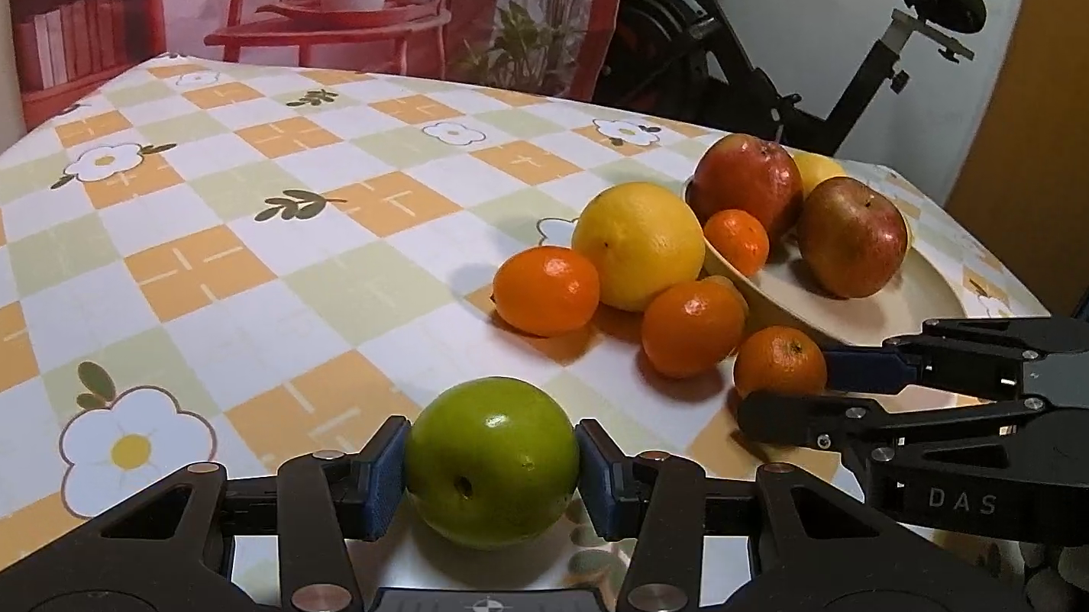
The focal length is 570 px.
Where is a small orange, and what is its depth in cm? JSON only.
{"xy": [545, 291], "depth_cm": 20.9}
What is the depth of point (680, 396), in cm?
21.0
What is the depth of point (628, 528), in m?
0.104
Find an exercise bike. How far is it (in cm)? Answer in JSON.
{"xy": [673, 23], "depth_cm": 121.0}
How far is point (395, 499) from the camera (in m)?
0.122
